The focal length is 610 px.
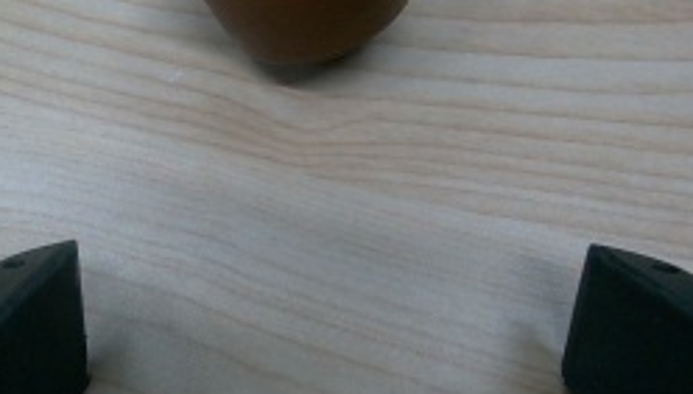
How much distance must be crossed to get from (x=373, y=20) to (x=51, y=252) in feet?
0.241

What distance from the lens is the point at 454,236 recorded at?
11.6cm

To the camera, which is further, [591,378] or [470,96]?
[470,96]

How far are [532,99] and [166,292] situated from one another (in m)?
0.086

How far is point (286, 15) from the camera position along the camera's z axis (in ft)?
0.364

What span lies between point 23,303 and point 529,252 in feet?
0.284

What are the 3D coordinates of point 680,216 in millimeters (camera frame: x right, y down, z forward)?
(62, 4, 124)

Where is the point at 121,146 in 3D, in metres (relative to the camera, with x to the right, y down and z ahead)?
(-0.045, -0.010, 0.119)

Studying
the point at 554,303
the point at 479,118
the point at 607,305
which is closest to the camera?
the point at 607,305

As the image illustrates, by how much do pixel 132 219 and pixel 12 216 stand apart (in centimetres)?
2.3

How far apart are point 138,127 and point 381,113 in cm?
5.0

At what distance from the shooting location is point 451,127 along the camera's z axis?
13.0 cm

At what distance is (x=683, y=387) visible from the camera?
0.073 metres

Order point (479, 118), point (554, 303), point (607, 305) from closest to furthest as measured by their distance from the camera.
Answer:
point (607, 305)
point (554, 303)
point (479, 118)

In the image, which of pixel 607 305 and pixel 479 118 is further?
pixel 479 118

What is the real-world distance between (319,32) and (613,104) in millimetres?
66

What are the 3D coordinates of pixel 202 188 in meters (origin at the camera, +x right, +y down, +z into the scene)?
(-0.028, -0.002, 0.116)

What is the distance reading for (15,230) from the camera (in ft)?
0.349

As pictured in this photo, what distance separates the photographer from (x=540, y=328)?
0.354 ft

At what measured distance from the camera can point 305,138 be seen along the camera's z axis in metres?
0.125

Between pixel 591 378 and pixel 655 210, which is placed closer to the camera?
pixel 591 378

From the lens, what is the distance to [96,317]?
0.326 ft

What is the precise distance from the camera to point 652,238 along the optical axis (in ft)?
0.396
